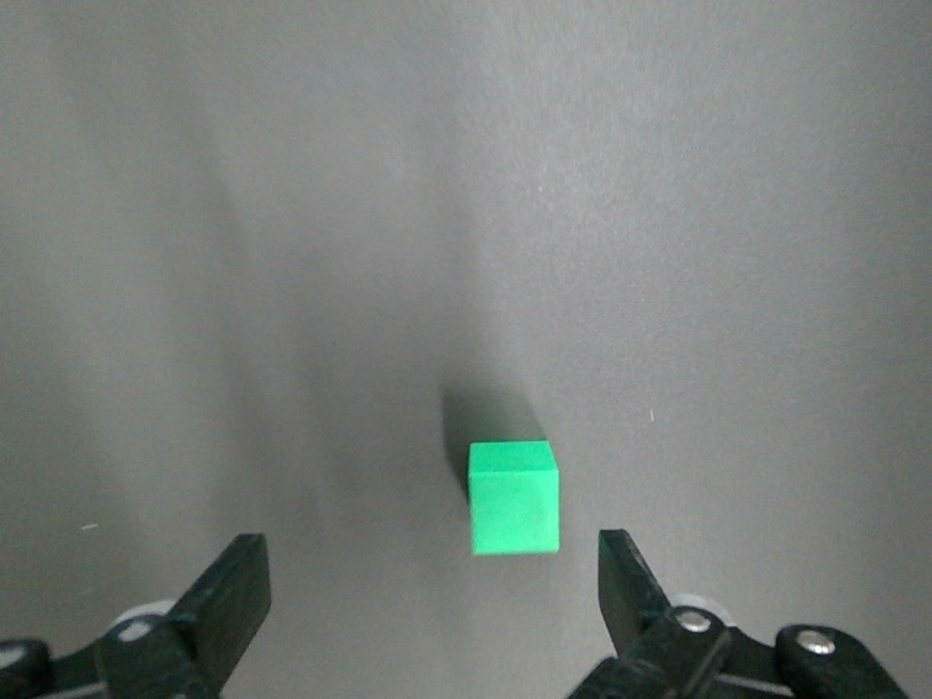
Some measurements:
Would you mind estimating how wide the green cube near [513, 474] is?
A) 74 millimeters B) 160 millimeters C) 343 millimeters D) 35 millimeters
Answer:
D
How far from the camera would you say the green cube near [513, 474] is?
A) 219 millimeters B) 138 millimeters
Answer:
A
